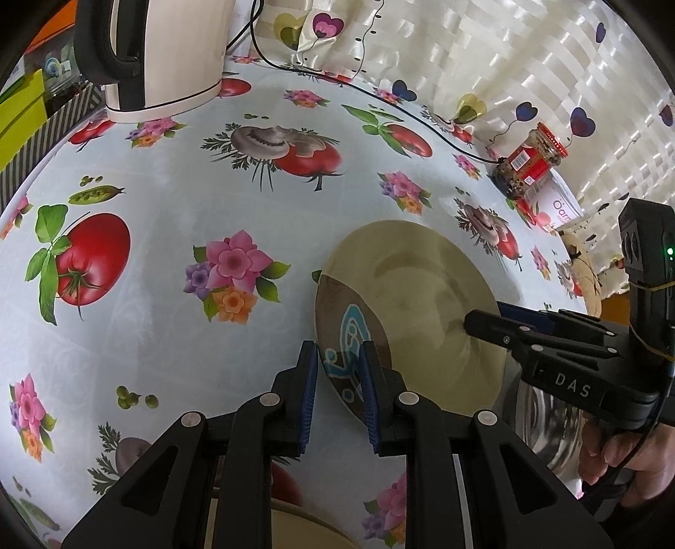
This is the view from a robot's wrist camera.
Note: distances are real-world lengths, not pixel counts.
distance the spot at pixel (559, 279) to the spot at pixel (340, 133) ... 0.38 meters
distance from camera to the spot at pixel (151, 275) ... 0.12 meters
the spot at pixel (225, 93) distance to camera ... 0.22 meters
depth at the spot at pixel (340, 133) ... 0.24 meters
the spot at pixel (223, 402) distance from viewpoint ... 0.11 meters
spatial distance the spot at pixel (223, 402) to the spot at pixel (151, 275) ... 0.08 meters
